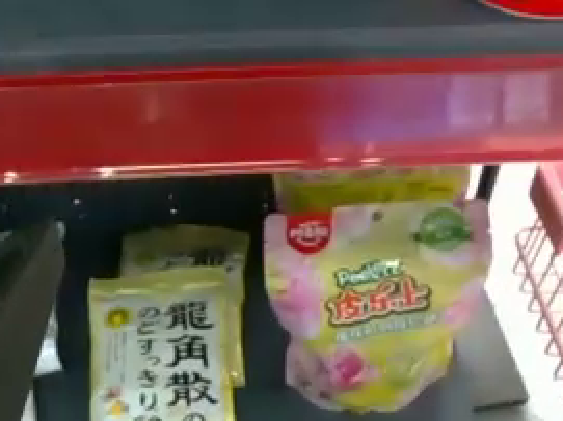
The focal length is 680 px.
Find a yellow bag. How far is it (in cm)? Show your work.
Location: (161, 388)
Edges: (93, 371), (225, 364)
Apparent size = √((225 - 93)² + (371 - 364)²) = 132 px
Physical size ≈ 11.8 cm
Distance = focal length × physical size / apparent size = 680 × 11.8 / 132 = 60.8 cm
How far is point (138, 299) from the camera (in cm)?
65.1
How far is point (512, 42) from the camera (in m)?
0.243
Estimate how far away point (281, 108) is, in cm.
24.9
